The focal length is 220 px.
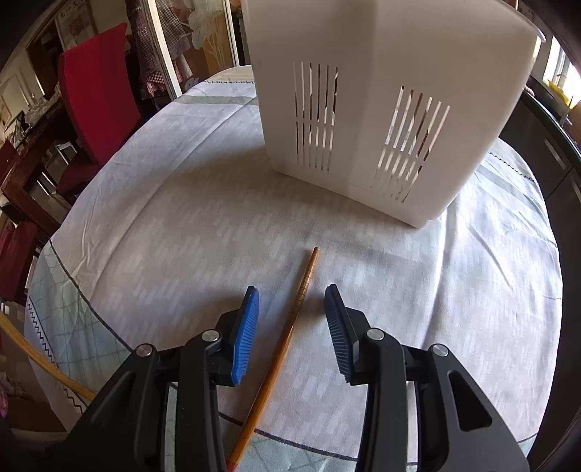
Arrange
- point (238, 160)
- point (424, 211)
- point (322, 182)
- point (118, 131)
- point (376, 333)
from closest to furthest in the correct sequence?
point (376, 333), point (424, 211), point (322, 182), point (238, 160), point (118, 131)

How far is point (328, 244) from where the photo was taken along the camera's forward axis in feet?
0.47

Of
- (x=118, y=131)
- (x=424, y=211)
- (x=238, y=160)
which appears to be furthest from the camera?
(x=118, y=131)

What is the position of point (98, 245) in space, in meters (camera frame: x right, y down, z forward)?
(-0.178, 0.005, 0.154)

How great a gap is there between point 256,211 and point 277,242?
0.03 m

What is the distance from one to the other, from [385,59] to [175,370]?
147mm

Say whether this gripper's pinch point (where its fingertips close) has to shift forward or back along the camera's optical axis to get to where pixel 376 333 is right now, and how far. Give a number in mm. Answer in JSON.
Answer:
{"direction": "back", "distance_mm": 53}

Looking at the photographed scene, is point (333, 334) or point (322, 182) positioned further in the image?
point (322, 182)

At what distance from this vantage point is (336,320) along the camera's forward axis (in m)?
0.09

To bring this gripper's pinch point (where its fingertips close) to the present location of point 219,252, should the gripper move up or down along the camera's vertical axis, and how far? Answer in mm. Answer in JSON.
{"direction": "up", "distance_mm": 28}

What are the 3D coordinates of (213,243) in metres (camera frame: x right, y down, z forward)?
(-0.052, 0.003, 0.148)

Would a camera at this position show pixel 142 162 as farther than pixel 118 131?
No

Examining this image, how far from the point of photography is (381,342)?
71 mm

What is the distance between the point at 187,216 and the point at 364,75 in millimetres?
151

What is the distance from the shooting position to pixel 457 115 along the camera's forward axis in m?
0.07

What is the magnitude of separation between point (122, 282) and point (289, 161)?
16.0 cm

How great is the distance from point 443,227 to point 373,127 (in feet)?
0.33

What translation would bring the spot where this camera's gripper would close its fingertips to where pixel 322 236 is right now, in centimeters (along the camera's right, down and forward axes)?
(2.1, -3.8, 1.7)

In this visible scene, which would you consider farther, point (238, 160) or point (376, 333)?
point (238, 160)

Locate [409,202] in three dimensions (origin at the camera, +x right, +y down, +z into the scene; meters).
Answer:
(0.077, -0.024, 0.128)

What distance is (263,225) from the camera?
0.15 metres

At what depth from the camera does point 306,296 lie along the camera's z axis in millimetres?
129

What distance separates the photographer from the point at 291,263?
0.14 metres

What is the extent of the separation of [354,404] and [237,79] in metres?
0.42

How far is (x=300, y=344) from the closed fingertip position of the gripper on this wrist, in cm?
2.7

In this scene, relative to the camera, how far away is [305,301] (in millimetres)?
127

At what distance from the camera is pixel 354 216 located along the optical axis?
0.501 ft
